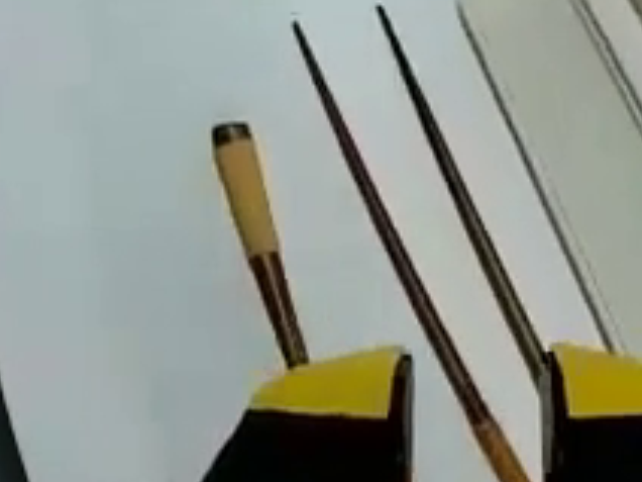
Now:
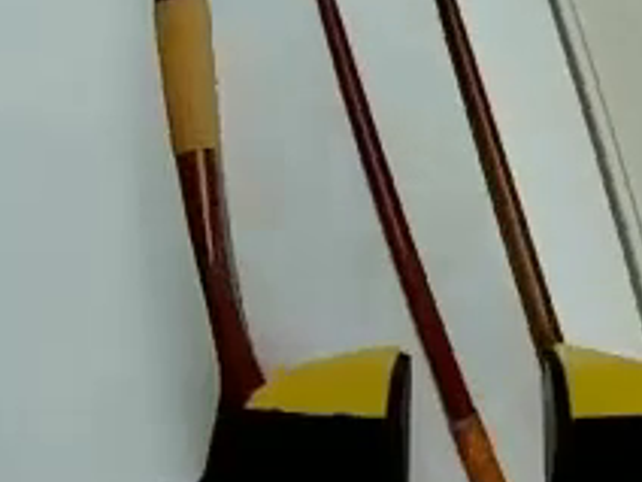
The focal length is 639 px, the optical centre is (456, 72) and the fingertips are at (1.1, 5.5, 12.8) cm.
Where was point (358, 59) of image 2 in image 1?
[375, 183]
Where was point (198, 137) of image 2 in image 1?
[262, 245]
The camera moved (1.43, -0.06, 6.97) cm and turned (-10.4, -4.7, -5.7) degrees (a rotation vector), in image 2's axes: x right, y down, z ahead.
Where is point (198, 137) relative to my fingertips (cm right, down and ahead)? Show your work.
In image 1: (262, 245)
Lens distortion: significant, but it mostly cancels in the depth
With the camera's turn undone = (262, 245) rotated by (10.4, 4.7, 5.7) degrees = (313, 106)
Disparity in x = 313 - 198 = 115 px
Pixels from centre = 313 - 456 = -143 px
Depth = (focal length * move right - pixels from centre * move ahead) / disparity = (639 * 1.43 - (-143) * 6.97) / 115 = (913.77 - (-996.71)) / 115 = 1910.48 / 115 = 16.6 cm
Right of the camera: about -7.2 cm
Down from the camera: about 1.8 cm
Offset = (right, down, depth) - fingertips = (-7.2, 1.8, 16.6) - (1.1, 5.5, 12.8) = (-8.3, -3.7, 3.8) cm
Is that point where the fingertips would close? no
